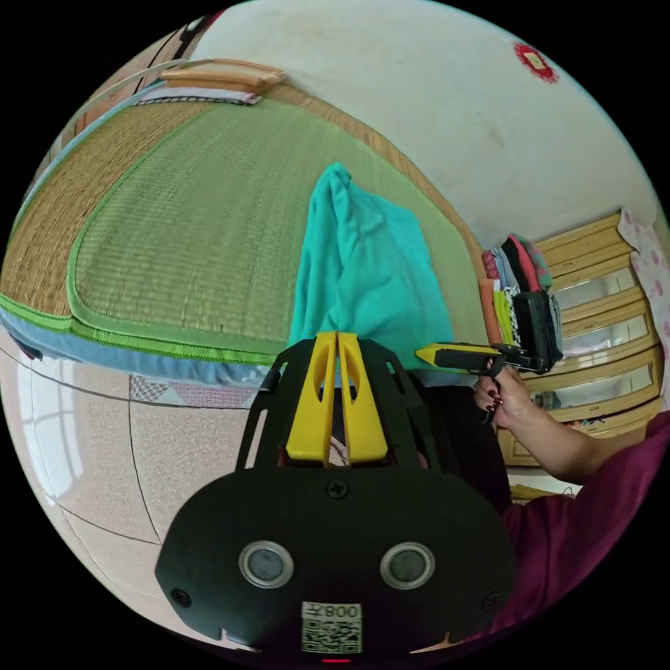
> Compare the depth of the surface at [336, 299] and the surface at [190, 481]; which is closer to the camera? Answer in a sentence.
The nearer to the camera, of the surface at [336, 299] and the surface at [190, 481], is the surface at [336, 299].
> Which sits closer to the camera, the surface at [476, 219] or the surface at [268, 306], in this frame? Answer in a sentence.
Of the surface at [476, 219] and the surface at [268, 306], the lower depth value goes to the surface at [268, 306].
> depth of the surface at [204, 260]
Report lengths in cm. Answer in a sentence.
The camera's distance to the surface at [204, 260] comes out to 25.1 cm.
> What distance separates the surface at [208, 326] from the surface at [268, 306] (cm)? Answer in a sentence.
Taking depth into account, the surface at [208, 326] and the surface at [268, 306] are 9.9 cm apart.
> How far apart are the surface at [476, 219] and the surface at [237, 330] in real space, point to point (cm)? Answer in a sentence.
As the crow flies, the surface at [476, 219] to the surface at [237, 330] is 224.1 cm.
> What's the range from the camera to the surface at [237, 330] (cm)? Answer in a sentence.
The z-distance from the camera to the surface at [237, 330] is 26.3 cm.
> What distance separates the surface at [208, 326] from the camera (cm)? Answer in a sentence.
The estimated depth of the surface at [208, 326] from the camera is 23.9 cm.
